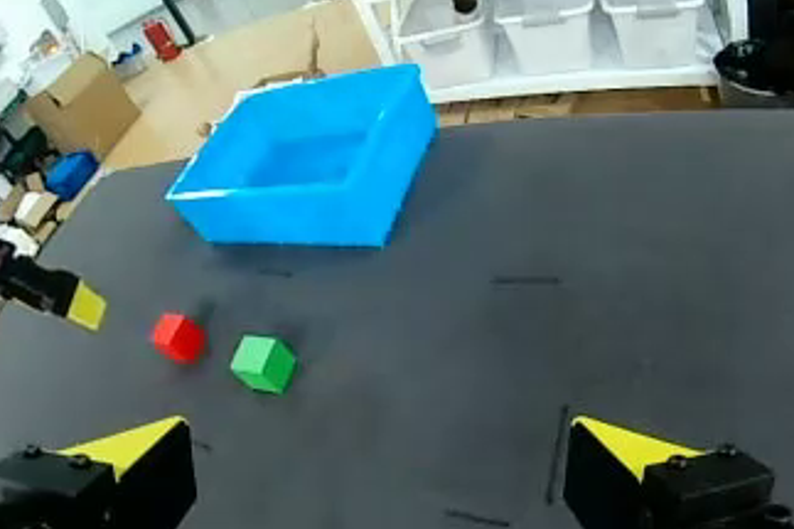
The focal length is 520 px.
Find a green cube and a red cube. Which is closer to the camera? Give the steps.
Green cube: pixel (264, 360), depth ≈ 34.3 cm
Red cube: pixel (175, 335), depth ≈ 40.2 cm
Depths: 34.3 < 40.2
Closer to the camera: green cube
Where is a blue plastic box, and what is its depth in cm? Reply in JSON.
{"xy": [308, 163], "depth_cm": 54.5}
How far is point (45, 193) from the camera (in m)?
2.809
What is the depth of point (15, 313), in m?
0.608
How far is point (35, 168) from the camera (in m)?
3.163
